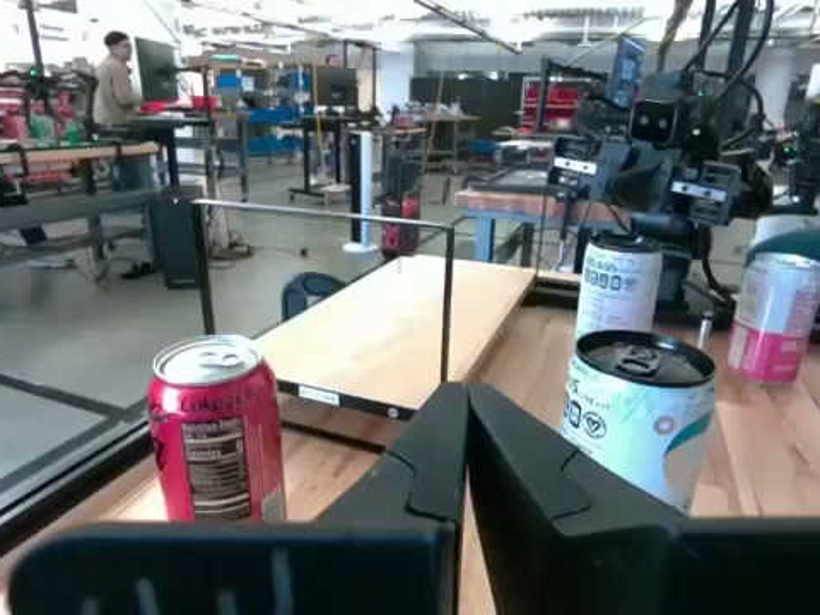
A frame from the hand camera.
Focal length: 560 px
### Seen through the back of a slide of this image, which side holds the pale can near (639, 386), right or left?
left

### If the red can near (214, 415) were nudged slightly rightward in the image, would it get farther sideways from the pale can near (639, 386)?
no

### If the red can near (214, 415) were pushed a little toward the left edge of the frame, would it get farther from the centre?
yes

